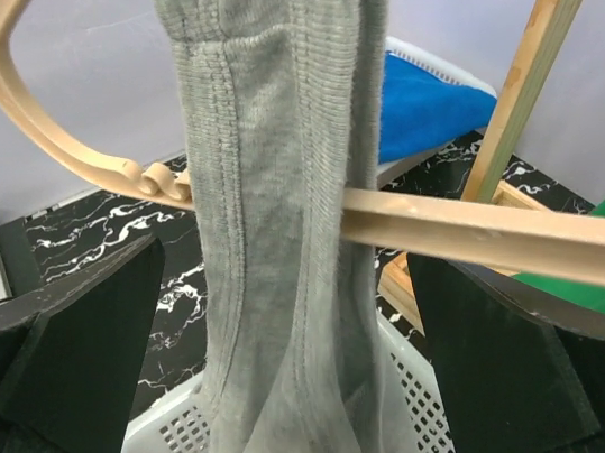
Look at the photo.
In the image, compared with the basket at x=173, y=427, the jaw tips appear higher.
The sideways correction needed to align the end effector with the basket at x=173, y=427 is 3.6 in to the left.
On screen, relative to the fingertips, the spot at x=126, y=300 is lower.
